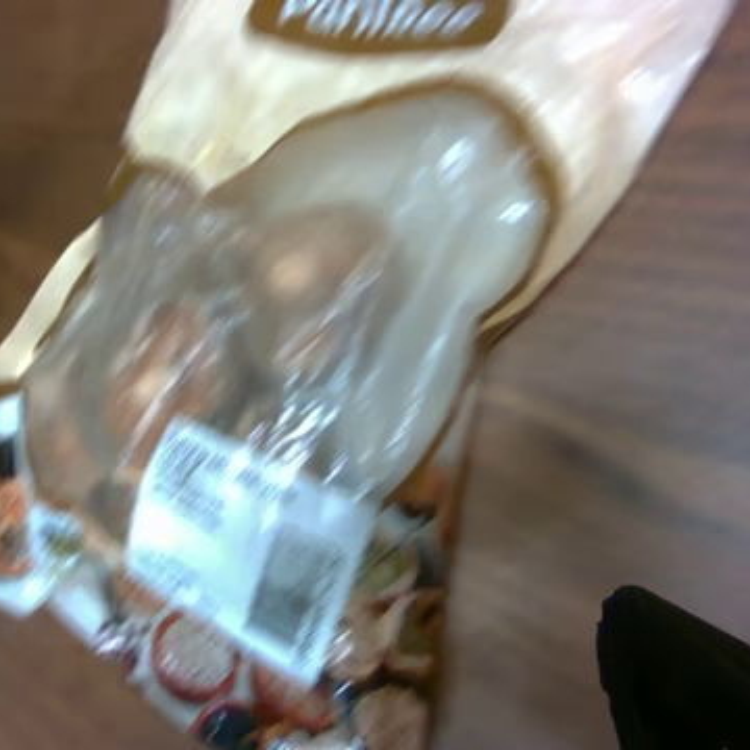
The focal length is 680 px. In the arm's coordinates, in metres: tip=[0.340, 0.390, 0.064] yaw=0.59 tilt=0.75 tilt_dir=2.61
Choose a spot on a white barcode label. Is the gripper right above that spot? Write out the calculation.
White barcode label: pixel (248, 538)
Going straight down, the gripper lands at: (353, 596)
Error right in the picture ~ -0.022 m
Error up in the picture ~ 0.011 m
Picture right, in the arm's axes = (cos(yaw), sin(yaw)) = (cos(0.59), sin(0.59)) = (0.831, 0.556)
Picture up, in the arm's axes = (-sin(yaw), cos(yaw)) = (-0.556, 0.831)
Move = error right * picture right + error up * picture up = -0.022 * (0.831, 0.556) + 0.011 * (-0.556, 0.831) = (-0.024, -0.003) m
Target = tip + move = (0.340, 0.390) + (-0.024, -0.003) = (0.316, 0.387) m
Distance to move = sqrt((-0.024)**2 + (-0.003)**2) = 0.024 m
Lined up (within 0.02 m)? 0.024 >= 0.02, so no
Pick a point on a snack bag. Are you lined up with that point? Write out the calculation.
Snack bag: pixel (388, 146)
Going straight down, the gripper lands at: (353, 596)
Error right in the picture ~ 0.008 m
Error up in the picture ~ 0.100 m
Picture right, in the arm's axes = (cos(yaw), sin(yaw)) = (cos(0.59), sin(0.59)) = (0.831, 0.556)
Picture up, in the arm's axes = (-sin(yaw), cos(yaw)) = (-0.556, 0.831)
Move = error right * picture right + error up * picture up = 0.008 * (0.831, 0.556) + 0.100 * (-0.556, 0.831) = (-0.049, 0.088) m
Target = tip + move = (0.340, 0.390) + (-0.049, 0.088) = (0.291, 0.478) m
Distance to move = sqrt((-0.049)**2 + 0.088**2) = 0.101 m
Lined up (within 0.02 m)? 0.101 >= 0.02, so no
